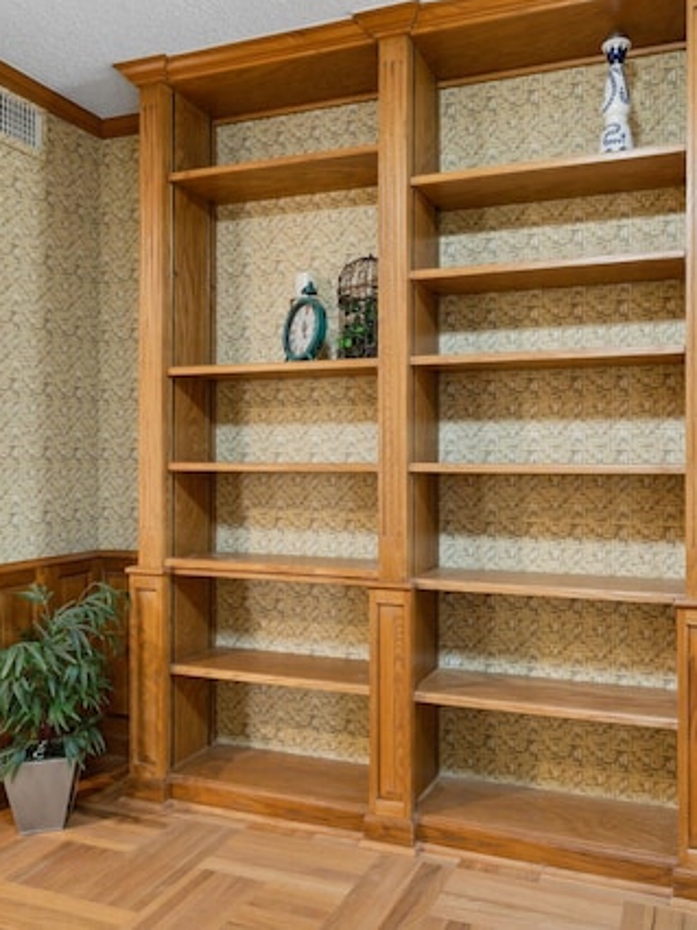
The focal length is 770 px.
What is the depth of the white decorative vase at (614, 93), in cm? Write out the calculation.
Opposite edges: (617, 34), (616, 152)
Actual size ≈ 36.8 cm
Apparent size = √((617 - 616)² + (152 - 34)²) = 118 px
Depth = focal length · actual size / apparent size = 770 · 36.8 / 118 = 240.1 cm
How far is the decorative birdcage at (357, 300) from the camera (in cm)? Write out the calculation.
Opposite edges: (357, 257), (357, 357)
Actual size ≈ 36.0 cm
Apparent size = 357 - 257 = 100 px
Depth = focal length · actual size / apparent size = 770 · 36.0 / 100 = 277.2 cm
